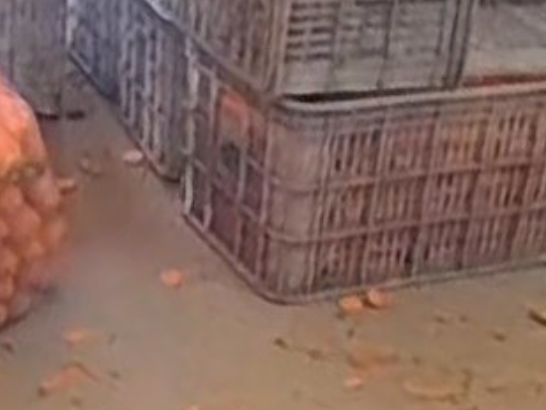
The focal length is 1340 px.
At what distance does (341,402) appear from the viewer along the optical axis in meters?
1.630

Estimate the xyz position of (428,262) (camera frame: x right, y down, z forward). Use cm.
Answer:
(23.1, 8.6, 204.7)

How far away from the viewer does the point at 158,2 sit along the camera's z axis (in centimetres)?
229.4

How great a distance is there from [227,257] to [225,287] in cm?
14.9

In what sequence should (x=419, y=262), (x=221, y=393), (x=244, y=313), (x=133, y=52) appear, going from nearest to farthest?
(x=221, y=393) < (x=244, y=313) < (x=419, y=262) < (x=133, y=52)

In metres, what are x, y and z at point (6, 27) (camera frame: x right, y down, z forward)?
(-0.485, -0.325, 2.417)

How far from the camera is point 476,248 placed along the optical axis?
2.098 m

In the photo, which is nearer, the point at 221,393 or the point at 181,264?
the point at 221,393

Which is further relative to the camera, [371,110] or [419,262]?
[419,262]

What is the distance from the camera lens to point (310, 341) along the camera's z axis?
5.883 feet

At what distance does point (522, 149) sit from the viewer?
207.0 cm

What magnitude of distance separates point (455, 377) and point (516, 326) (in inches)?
9.57

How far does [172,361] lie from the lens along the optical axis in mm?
1680

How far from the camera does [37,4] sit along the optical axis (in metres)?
2.480

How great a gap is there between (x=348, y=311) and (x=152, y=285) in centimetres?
27.8

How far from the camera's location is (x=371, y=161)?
6.215ft

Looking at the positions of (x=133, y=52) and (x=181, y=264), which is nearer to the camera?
(x=181, y=264)

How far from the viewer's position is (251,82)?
1.866m

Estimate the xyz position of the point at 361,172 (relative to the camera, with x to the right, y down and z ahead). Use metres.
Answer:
(0.122, -0.045, 1.893)

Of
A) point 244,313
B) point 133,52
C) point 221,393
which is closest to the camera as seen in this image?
point 221,393

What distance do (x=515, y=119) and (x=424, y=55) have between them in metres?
0.193

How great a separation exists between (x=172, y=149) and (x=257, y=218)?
14.39 inches

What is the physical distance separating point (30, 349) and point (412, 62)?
0.689 m
